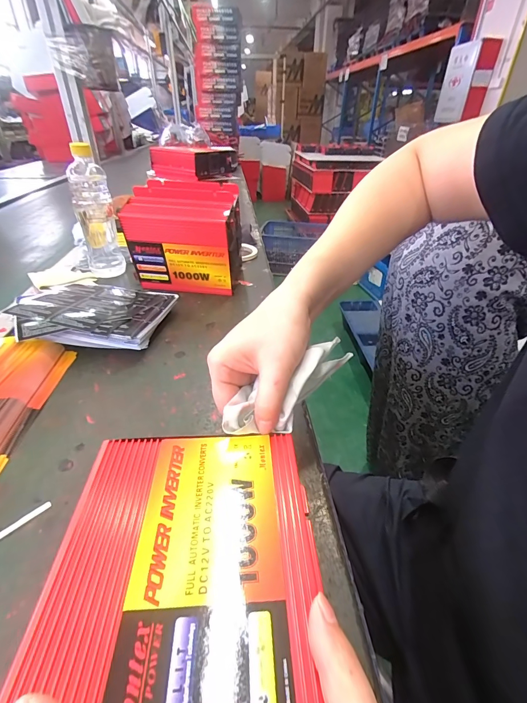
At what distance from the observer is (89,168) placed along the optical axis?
54.1 centimetres

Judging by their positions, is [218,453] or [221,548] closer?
[221,548]

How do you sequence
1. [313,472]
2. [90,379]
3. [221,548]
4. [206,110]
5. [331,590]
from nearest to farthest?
1. [221,548]
2. [331,590]
3. [313,472]
4. [90,379]
5. [206,110]

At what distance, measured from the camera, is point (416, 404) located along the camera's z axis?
650 millimetres

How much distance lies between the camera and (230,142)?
2087mm

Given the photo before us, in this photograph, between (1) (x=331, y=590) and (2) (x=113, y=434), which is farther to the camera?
(2) (x=113, y=434)

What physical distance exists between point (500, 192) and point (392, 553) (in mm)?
378

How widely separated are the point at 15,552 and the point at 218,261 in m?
0.43

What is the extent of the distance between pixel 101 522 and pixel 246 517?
3.39 inches

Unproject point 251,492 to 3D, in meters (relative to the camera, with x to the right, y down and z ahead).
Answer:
(-0.008, 0.092, 0.220)

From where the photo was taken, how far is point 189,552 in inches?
7.48

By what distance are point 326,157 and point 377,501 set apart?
268.4cm

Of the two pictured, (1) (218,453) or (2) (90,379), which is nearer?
(1) (218,453)

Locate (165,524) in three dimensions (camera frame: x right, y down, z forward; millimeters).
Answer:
(-59, 104, 202)

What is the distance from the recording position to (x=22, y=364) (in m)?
0.38

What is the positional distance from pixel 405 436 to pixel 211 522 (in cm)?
60.1

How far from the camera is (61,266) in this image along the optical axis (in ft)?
2.17

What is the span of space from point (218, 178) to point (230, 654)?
980mm

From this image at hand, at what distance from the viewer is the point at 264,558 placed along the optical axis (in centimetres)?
18.8

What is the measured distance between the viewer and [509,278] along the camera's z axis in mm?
473

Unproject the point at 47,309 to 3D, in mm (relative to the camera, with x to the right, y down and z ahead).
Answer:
(-279, -54, 436)

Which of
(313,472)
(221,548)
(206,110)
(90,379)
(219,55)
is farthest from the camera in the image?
(206,110)

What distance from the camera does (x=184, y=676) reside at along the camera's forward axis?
0.487 feet
